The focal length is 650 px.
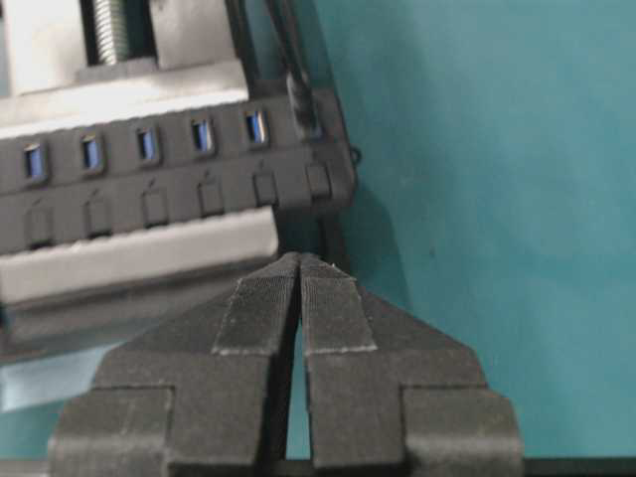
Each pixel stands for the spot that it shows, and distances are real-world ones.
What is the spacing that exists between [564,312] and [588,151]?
82 mm

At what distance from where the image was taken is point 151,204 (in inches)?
9.38

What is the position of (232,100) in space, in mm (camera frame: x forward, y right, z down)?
(253, -32, -57)

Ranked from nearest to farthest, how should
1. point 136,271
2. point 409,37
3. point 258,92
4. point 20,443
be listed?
point 136,271 < point 20,443 < point 258,92 < point 409,37

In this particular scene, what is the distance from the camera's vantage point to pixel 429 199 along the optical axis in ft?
1.00

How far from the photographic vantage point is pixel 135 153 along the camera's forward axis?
24.1 centimetres

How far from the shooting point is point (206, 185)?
241 mm

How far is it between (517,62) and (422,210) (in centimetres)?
9.5

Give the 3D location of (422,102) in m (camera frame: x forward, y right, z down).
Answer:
(0.318, 0.054, -0.071)

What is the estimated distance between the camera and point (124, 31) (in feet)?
0.90

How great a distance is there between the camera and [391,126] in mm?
314

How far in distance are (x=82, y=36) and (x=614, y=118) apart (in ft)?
0.84

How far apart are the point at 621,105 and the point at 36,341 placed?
289 mm

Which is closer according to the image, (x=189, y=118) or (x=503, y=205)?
(x=189, y=118)

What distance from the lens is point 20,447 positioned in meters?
0.26

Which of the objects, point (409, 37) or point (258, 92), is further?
point (409, 37)

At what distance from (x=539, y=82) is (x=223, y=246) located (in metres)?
0.19

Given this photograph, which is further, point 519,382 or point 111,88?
point 519,382

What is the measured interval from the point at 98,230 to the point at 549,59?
0.772 feet

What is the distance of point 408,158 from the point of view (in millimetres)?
310

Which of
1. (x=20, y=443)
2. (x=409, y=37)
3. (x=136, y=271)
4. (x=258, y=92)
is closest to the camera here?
(x=136, y=271)

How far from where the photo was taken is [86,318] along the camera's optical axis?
0.23 m

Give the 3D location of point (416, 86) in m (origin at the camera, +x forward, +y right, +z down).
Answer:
(0.320, 0.051, -0.079)
